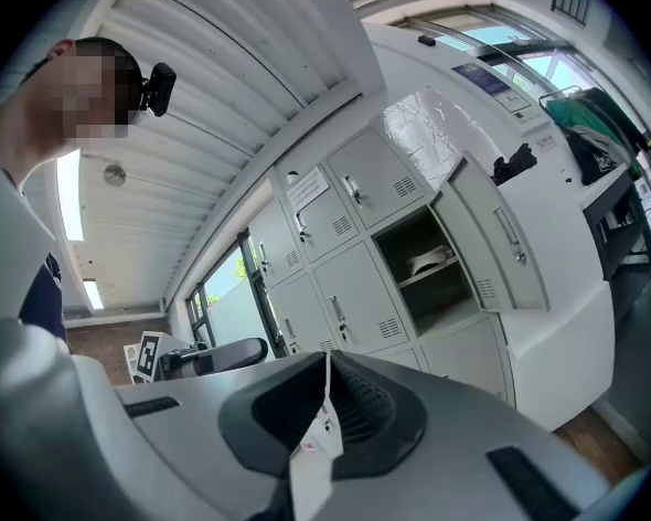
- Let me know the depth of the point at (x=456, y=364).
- Approximately 43.2 cm.
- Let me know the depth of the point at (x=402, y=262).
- Approximately 90.9 cm.
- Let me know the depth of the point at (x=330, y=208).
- Approximately 71.8 cm.
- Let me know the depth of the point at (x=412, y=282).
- Approximately 58.6 cm.
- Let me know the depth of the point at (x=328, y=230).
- Approximately 71.6 cm.
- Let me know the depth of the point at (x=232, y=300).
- Approximately 228.9 cm.
